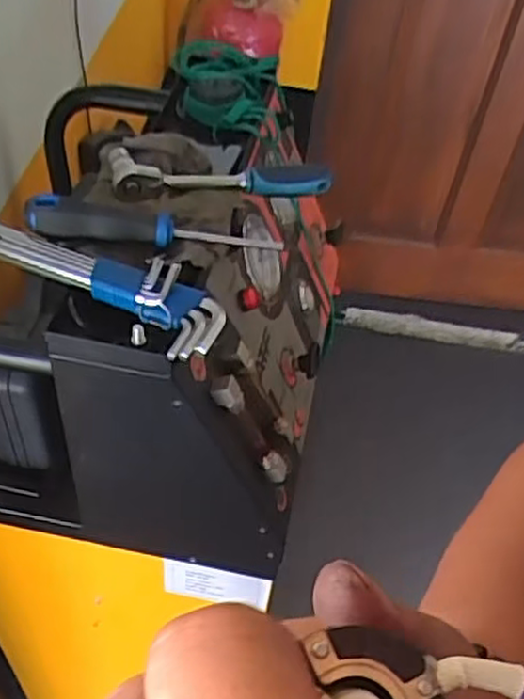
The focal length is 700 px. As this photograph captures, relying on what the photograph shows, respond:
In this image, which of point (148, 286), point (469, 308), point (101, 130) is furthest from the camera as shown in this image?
point (469, 308)

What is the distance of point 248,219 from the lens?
66.9cm

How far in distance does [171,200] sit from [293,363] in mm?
196

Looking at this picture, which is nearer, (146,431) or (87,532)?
(146,431)

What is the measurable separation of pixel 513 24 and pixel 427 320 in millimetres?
654

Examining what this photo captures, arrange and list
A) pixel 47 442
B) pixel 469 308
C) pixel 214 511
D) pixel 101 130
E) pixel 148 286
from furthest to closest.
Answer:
1. pixel 469 308
2. pixel 101 130
3. pixel 47 442
4. pixel 214 511
5. pixel 148 286

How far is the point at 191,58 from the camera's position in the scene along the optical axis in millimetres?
760

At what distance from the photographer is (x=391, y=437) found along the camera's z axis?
7.191ft

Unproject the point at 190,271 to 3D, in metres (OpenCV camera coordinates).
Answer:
(-0.056, -0.053, 0.568)

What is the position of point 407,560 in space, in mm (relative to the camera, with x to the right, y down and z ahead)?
(434, 630, 2039)

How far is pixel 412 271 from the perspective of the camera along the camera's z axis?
1.953 meters

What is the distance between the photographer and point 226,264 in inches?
24.32

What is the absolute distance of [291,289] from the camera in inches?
29.41

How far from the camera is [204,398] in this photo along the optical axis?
541 mm

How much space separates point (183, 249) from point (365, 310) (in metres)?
1.488

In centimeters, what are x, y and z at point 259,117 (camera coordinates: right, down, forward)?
(-0.6, -20.1, 72.5)

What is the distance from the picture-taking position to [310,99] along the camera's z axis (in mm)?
1675

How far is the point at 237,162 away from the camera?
2.352ft

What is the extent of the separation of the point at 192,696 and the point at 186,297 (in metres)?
0.442

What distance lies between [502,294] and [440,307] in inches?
6.45

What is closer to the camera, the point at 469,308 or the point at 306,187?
the point at 306,187

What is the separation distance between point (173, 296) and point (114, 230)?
7.8cm

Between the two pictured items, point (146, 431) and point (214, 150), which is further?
point (214, 150)
